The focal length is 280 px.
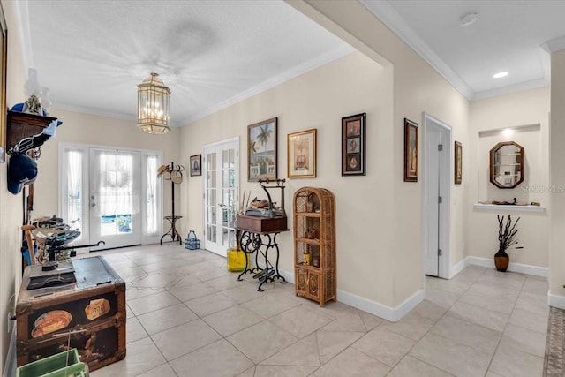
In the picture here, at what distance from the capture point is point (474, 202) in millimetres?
4523

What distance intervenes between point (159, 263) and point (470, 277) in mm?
4720

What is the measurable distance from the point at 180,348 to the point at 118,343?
0.45m

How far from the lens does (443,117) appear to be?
365 centimetres

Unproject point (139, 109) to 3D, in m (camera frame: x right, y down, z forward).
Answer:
(-1.65, -0.92, 3.22)

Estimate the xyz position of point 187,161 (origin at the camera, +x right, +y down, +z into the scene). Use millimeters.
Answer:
(-2131, -614, 6262)

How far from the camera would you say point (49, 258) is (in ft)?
7.59

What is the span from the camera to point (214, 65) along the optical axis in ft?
11.4

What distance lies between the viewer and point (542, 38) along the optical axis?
9.30 feet

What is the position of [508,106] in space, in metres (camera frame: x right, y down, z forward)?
(3.39, -1.23, 4.17)

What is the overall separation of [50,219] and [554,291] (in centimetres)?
539

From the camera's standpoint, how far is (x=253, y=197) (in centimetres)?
425

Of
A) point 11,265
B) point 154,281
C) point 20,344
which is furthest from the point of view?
point 154,281

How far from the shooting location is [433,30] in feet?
8.87

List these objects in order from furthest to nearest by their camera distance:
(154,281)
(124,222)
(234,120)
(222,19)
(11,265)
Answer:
(124,222) > (234,120) > (154,281) > (222,19) > (11,265)

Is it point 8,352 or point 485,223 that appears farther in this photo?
point 485,223

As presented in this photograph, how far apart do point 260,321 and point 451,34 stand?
3.36m

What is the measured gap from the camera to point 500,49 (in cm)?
305

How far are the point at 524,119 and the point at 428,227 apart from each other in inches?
82.5

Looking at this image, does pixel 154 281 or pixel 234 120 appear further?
pixel 234 120

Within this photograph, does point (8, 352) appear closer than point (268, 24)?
Yes

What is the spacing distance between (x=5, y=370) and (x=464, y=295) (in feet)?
13.6

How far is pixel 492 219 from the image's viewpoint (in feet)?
14.3
